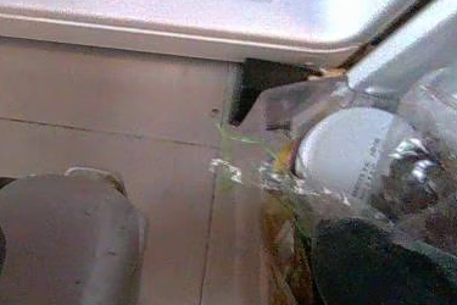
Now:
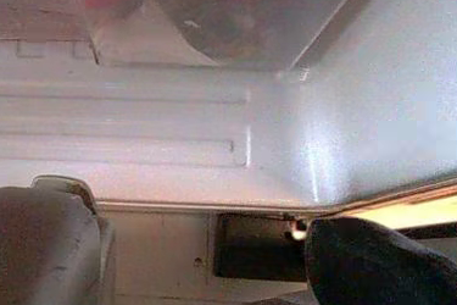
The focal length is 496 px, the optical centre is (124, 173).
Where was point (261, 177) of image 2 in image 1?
[286, 12]
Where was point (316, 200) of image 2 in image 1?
[335, 35]
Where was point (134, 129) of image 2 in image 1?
out of view
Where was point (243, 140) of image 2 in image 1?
out of view
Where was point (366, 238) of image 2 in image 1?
on the gripper
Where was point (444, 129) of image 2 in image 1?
out of view
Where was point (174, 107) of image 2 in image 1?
out of view
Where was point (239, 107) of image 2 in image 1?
out of view
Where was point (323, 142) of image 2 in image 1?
out of view
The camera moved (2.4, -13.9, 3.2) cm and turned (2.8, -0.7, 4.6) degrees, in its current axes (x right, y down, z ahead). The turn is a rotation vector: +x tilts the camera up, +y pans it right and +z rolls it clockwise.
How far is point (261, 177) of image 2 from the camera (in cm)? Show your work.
Same point in image 1: (286, 12)
Lens distortion: small
With the camera's turn undone = (286, 12) rotated by (-2.8, 0.7, -4.6) degrees = (278, 25)
Shift in y = 25 - 177 = -152 px
Pixels from centre = 25 - 173 = -148 px
Depth = (focal length * move down - pixels from centre * move ahead) / shift = (496 * (-13.9) - (-148) * 3.2) / (-152) = (-6894.4 - (-473.6)) / (-152) = -6420.8 / (-152) = 42.2 cm
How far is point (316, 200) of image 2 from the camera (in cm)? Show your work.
Same point in image 1: (335, 35)
Lens distortion: small
With the camera's turn undone = (335, 35) rotated by (-2.8, 0.7, -4.6) degrees = (329, 44)
Shift in y = 44 - 200 = -156 px
Pixels from centre = 44 - 173 = -129 px
Depth = (focal length * move down - pixels from centre * move ahead) / shift = (496 * (-13.9) - (-129) * 3.2) / (-156) = (-6894.4 - (-412.8)) / (-156) = -6481.6 / (-156) = 41.5 cm
